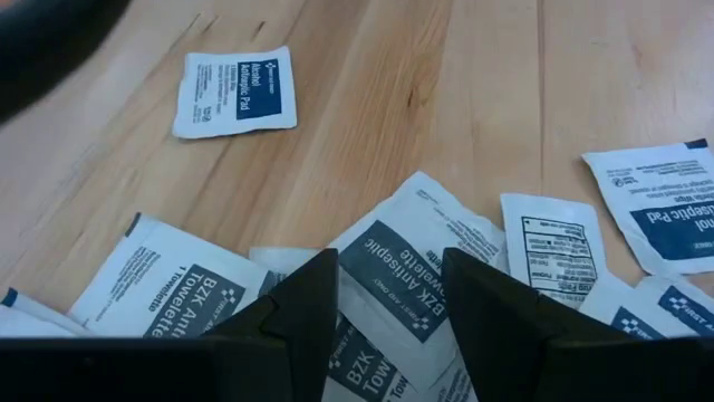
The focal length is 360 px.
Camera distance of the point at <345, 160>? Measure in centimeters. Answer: 13.9 cm
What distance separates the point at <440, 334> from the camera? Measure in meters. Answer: 0.103 m
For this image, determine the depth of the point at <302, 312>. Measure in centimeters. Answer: 6.7 cm
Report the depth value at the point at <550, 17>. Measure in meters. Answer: 0.183 m
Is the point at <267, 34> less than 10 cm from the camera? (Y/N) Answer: N
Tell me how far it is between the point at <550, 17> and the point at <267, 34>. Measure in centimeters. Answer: 14.5 cm
